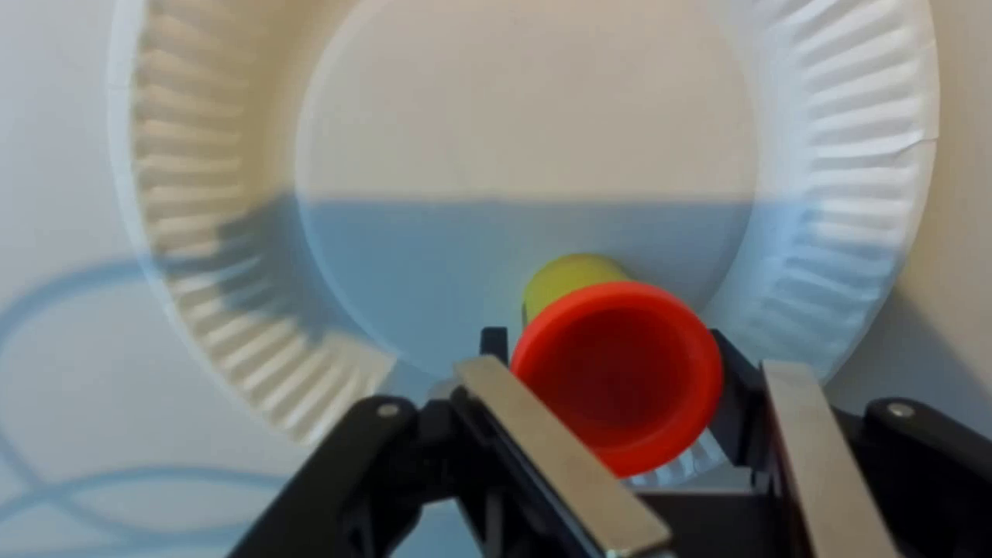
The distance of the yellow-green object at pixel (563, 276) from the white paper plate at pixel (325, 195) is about 3 inches.
